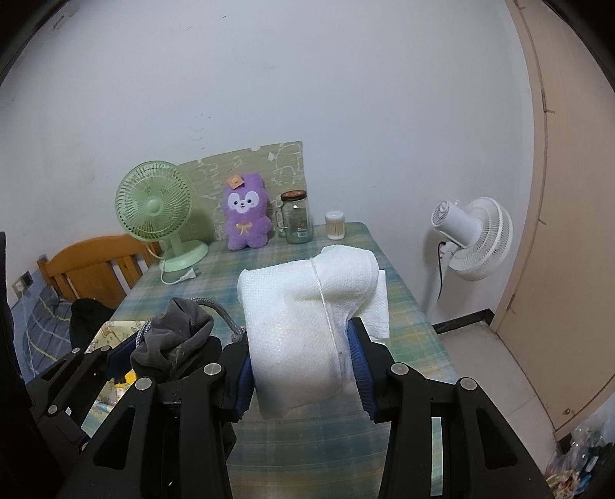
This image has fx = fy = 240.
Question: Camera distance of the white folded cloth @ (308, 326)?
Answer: Estimated at 9.2 centimeters.

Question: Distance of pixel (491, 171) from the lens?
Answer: I'd say 68.4 centimeters.

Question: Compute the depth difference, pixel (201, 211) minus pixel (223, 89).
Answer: Around 19.1 centimeters deeper.

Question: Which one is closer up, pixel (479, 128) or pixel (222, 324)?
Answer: Looks like pixel (222, 324).

